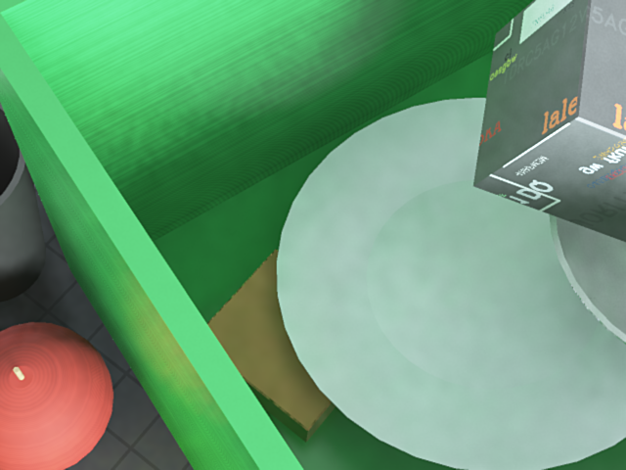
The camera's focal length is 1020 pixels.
With the surface at [118, 38] as zero, what's the depth of the plate located at [443, 304]?
1) 4.6 in
2) 13.6 in
3) 7.9 in
4) 2.7 in
1)
With the surface at [134, 2] as zero, what's the depth of the surface at [503, 404]?
1) 3.8 in
2) 2.4 in
1)
With the surface at [600, 65] as zero, what's the depth of the surface at [326, 173]?
1) 2.4 in
2) 3.4 in
3) 4.9 in
4) 7.2 in
4)
With the surface at [218, 15] as zero, what's the depth of the surface at [452, 51]?
1) 3.1 in
2) 6.3 in
2)
Distance from the plate located at [443, 304] to the surface at [600, 65]?
1) 7.2 in
2) 10.8 in
3) 3.2 in
4) 4.8 in
1)
